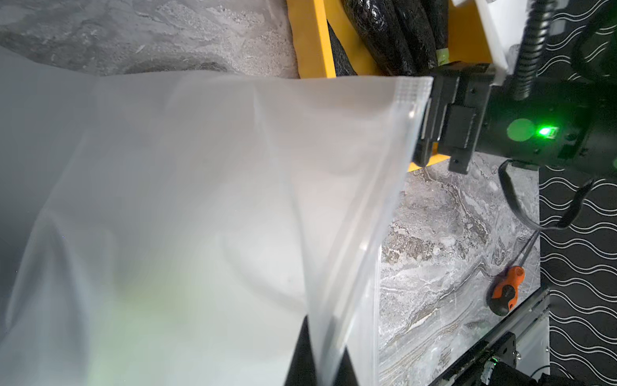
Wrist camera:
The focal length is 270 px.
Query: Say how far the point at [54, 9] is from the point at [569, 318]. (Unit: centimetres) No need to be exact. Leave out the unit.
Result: 92
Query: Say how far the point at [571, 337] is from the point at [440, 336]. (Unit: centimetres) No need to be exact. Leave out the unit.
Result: 45
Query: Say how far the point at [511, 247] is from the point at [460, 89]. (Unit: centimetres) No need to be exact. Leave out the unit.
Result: 46
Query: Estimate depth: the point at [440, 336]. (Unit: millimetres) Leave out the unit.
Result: 391
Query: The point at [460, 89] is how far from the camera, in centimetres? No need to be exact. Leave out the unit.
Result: 18
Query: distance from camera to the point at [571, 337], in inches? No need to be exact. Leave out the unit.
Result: 23
